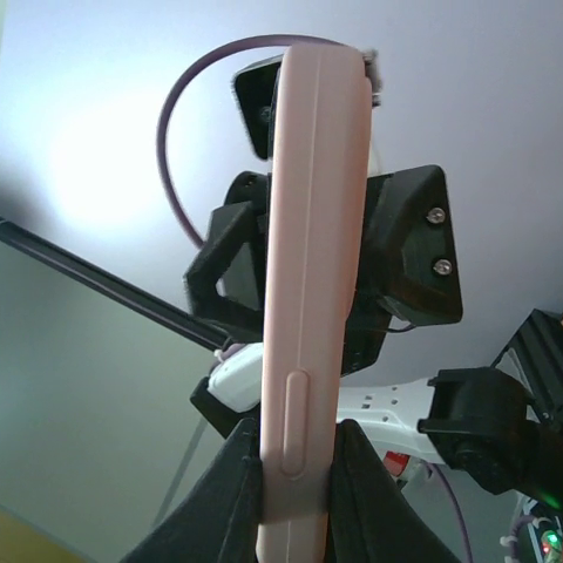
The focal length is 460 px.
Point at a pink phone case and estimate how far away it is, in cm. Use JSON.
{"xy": [324, 96], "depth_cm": 5.8}
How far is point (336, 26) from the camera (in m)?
0.602
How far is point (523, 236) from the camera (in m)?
0.637
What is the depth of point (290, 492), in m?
0.068
